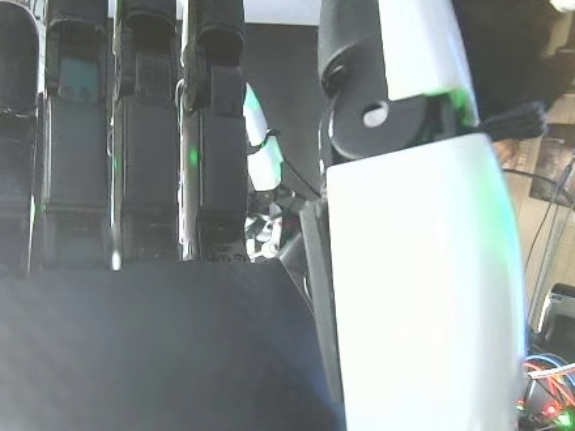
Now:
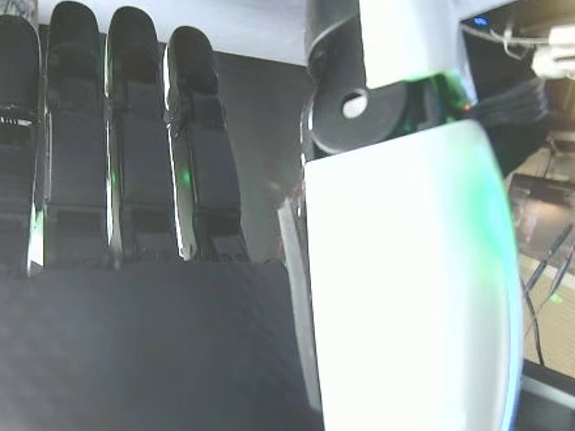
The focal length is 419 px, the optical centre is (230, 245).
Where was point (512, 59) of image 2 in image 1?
out of view
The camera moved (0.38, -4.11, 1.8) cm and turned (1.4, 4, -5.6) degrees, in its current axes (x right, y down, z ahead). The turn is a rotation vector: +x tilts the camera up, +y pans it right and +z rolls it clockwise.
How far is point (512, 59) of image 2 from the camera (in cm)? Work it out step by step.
In image 1: out of view, so can't triangulate
Depth ≈ 97.4 cm
